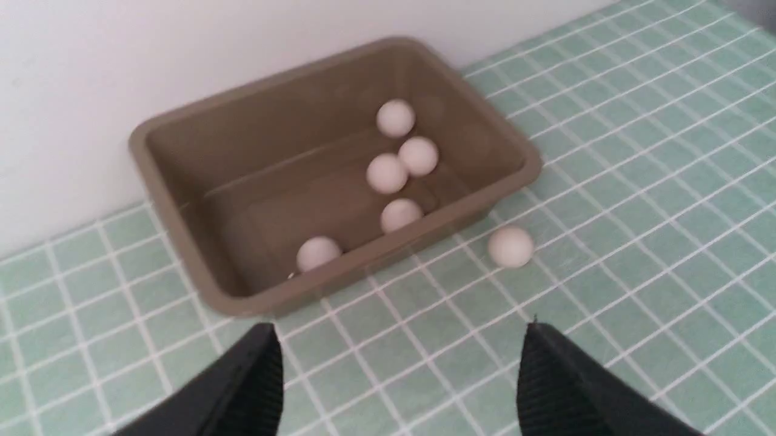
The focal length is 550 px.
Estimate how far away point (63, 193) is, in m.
0.480
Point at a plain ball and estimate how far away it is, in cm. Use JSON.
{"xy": [510, 244], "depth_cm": 48.4}
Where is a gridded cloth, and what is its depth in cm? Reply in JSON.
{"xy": [637, 94], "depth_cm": 66.1}
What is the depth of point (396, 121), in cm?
55.5
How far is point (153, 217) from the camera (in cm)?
53.9
